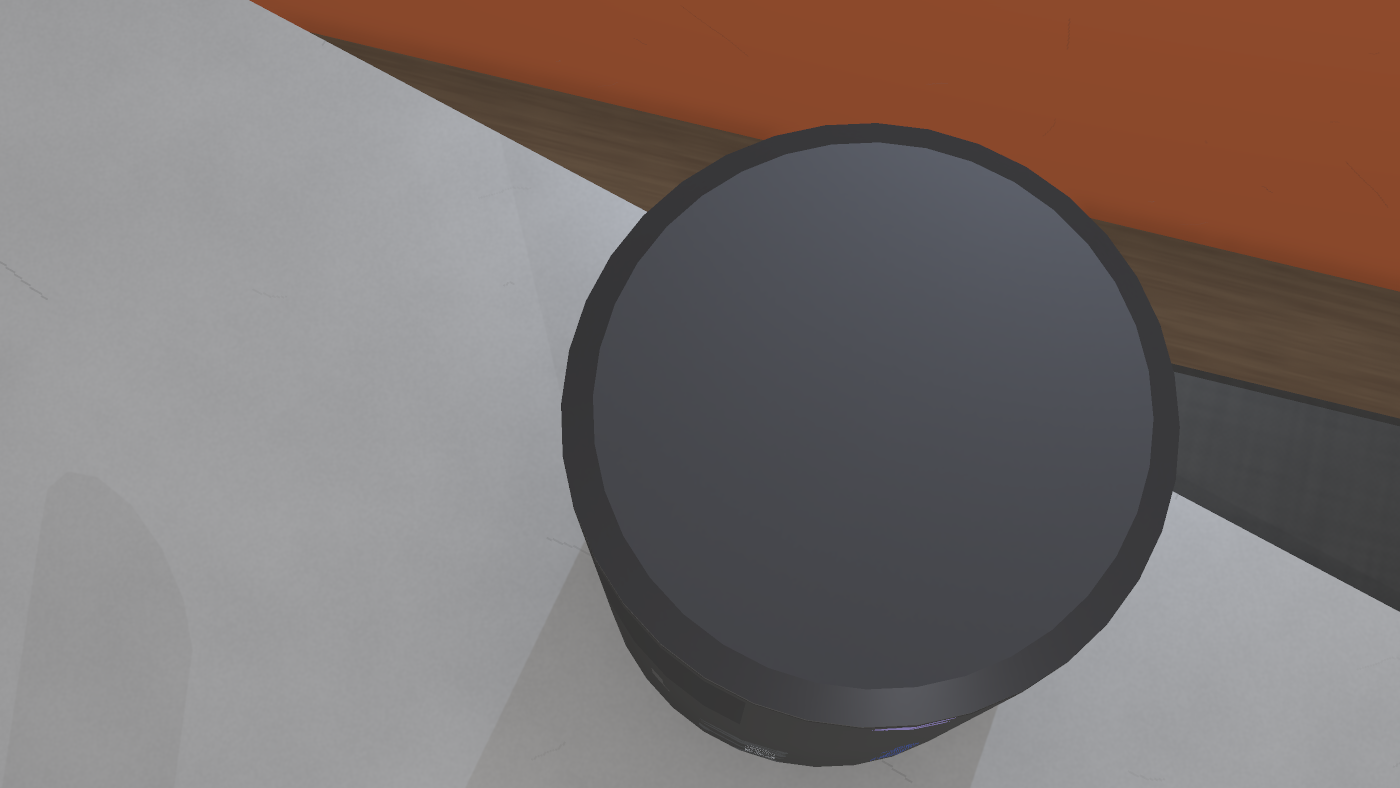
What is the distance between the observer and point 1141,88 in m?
1.017

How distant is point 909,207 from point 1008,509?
0.038 meters

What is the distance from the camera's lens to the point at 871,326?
0.239 meters

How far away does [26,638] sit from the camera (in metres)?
0.341

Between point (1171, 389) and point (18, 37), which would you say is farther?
point (18, 37)

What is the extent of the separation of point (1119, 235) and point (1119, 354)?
99.7cm

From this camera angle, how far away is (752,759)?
336 millimetres

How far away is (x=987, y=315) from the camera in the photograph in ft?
0.784

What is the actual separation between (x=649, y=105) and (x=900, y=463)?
0.999 m

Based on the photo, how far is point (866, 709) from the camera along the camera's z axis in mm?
231

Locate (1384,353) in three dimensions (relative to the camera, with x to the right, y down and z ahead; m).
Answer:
(0.406, -0.024, 1.193)

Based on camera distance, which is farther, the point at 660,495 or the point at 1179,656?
the point at 1179,656

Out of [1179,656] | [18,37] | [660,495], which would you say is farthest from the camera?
[18,37]

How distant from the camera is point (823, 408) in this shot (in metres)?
0.236

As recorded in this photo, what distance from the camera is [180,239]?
35.6cm

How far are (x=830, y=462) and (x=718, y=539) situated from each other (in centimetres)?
1.6

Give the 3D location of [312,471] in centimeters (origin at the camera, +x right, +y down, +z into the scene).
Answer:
(-6.7, 1.3, 34.7)

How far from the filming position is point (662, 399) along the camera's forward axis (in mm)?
237

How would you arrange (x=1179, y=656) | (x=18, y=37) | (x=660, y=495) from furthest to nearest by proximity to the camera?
1. (x=18, y=37)
2. (x=1179, y=656)
3. (x=660, y=495)

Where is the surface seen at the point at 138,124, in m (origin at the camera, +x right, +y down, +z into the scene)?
(-0.101, -0.048, 0.361)

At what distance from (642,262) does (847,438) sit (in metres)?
0.032

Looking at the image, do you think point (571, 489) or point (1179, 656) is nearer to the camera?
point (571, 489)
